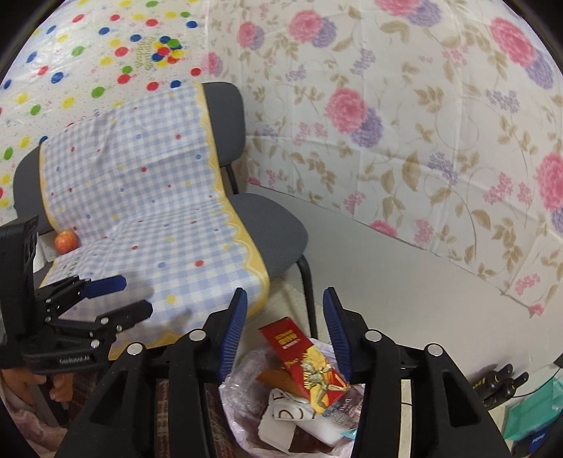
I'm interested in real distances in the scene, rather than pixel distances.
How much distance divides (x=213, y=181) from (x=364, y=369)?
603mm

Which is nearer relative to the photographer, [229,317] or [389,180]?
[229,317]

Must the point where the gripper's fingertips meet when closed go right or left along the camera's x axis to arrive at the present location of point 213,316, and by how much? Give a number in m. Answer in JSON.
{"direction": "left", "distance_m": 0.033}

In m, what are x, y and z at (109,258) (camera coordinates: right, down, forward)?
(-0.350, 0.036, 0.329)

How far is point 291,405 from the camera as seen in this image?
307 millimetres

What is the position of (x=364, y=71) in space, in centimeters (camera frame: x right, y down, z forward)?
(17.0, -35.8, 33.5)

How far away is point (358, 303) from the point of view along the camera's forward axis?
0.66 metres

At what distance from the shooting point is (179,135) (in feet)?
1.60

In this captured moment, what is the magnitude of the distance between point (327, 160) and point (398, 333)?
0.56 m

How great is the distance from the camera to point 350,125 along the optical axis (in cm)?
42.8

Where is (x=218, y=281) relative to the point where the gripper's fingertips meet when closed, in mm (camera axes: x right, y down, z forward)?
(-97, 24, 174)

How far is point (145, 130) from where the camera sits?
1.452ft

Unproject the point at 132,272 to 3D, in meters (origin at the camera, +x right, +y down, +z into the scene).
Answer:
(-0.262, 0.057, 0.304)

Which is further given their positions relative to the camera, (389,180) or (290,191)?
(290,191)

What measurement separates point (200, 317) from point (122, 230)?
342mm

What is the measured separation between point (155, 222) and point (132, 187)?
14.2 centimetres

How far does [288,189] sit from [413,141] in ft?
1.35

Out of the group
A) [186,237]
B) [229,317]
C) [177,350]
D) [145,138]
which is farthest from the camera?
[145,138]

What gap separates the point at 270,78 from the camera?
511 mm

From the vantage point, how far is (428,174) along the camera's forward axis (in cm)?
35.2

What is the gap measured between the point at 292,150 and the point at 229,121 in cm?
20.2

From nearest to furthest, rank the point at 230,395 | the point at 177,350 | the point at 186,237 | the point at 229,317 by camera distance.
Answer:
the point at 177,350 < the point at 229,317 < the point at 230,395 < the point at 186,237

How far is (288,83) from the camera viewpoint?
1.576 ft

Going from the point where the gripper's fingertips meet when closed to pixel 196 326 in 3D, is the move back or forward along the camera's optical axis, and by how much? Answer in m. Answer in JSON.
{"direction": "forward", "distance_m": 0.153}

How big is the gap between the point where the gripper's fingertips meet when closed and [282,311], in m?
0.71

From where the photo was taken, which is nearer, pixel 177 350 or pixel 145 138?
pixel 177 350

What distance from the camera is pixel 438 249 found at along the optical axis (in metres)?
0.39
